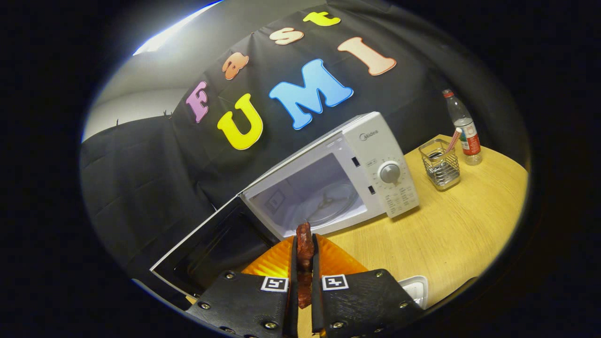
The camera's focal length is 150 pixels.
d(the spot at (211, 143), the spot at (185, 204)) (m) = 0.498
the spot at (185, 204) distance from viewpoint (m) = 0.779
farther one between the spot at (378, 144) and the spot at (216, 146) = spot at (216, 146)
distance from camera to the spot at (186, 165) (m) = 0.896
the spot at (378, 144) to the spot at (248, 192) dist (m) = 0.317
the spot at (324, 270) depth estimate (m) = 0.080
